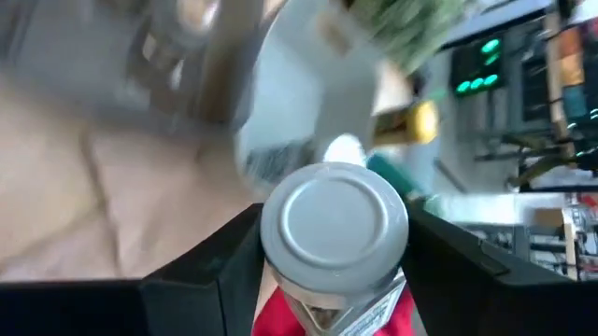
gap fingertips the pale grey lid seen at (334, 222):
2 centimetres
